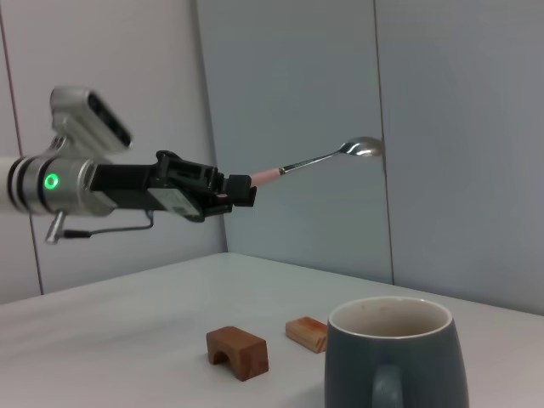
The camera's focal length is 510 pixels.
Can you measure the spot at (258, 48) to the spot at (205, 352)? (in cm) 51.4 cm
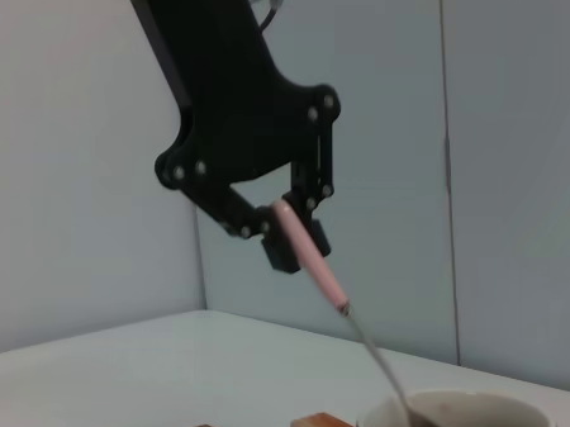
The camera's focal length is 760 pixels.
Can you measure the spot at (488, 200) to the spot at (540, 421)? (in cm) 33.7 cm
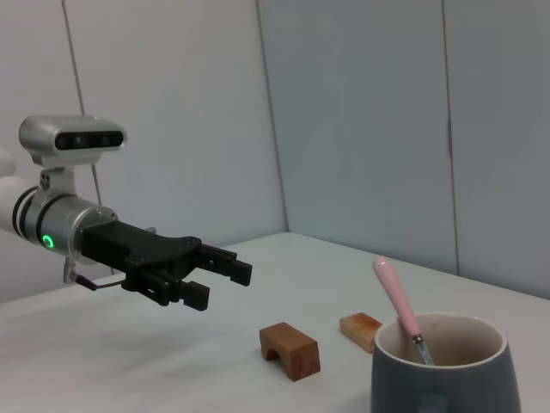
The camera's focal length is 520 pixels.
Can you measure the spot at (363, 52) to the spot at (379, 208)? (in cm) 22.5 cm
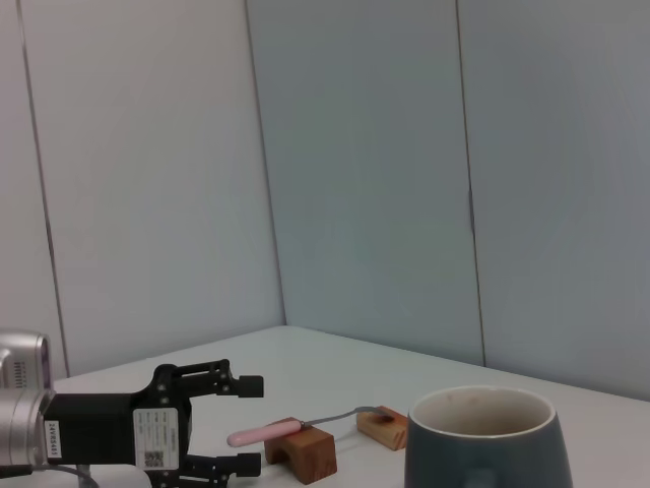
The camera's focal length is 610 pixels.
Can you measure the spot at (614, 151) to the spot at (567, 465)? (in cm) 32.1 cm
